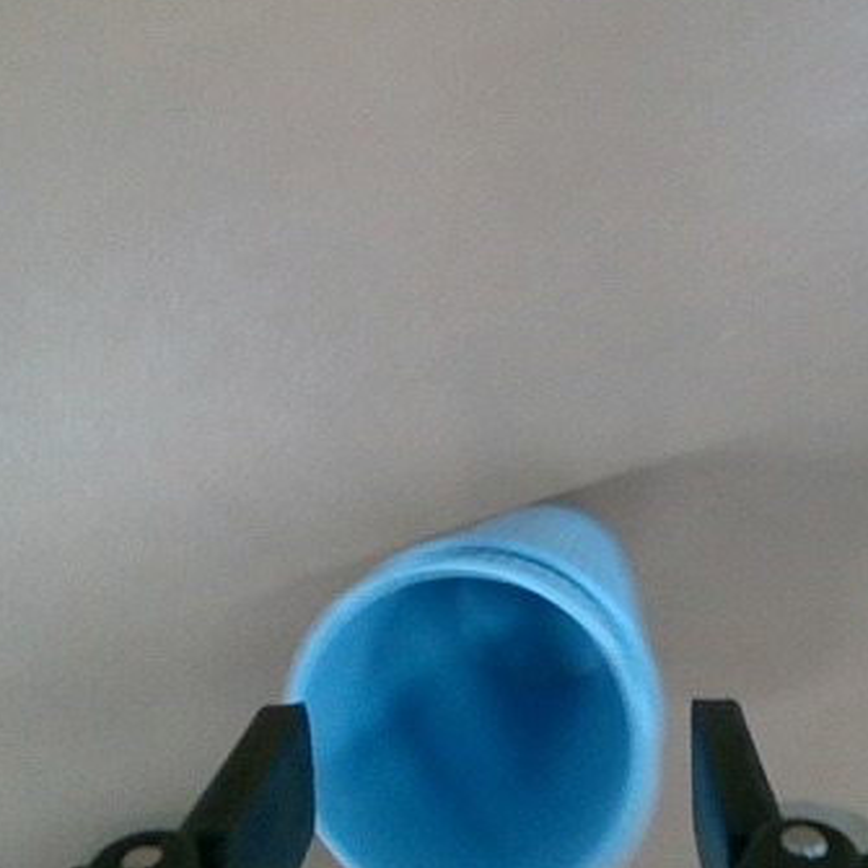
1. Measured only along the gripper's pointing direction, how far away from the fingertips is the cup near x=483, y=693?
approx. 140 mm
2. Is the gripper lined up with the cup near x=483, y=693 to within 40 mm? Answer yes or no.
no
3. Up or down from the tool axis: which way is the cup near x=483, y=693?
down
